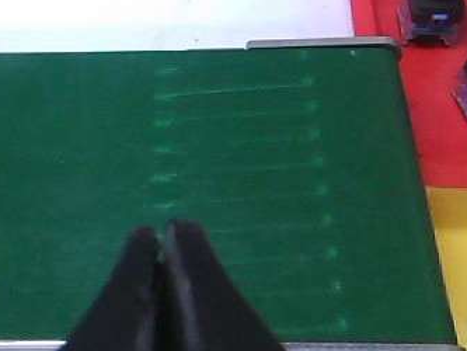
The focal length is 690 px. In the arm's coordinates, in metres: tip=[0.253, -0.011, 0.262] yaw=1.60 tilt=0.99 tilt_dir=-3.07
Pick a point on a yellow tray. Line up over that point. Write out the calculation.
Yellow tray: pixel (460, 261)
Where the gripper would land: below the image
Offset right in the image ≈ 0.131 m
Offset up in the image ≈ 0.096 m
Image right, in the arm's axes = (cos(yaw), sin(yaw)) = (cos(1.60), sin(1.60)) = (-0.029, 1.000)
Image up, in the arm's axes = (-sin(yaw), cos(yaw)) = (-1.000, -0.029)
Move = offset right * image right + offset up * image up = 0.131 * (-0.029, 1.000) + 0.096 * (-1.000, -0.029) = (-0.100, 0.128) m
Goal = tip + move = (0.253, -0.011) + (-0.100, 0.128) = (0.153, 0.117) m
Length of the move = sqrt((-0.100)^2 + 0.128^2) = 0.162 m
Lined up to begin with (within 0.02 m)? 0.162 >= 0.02, so no
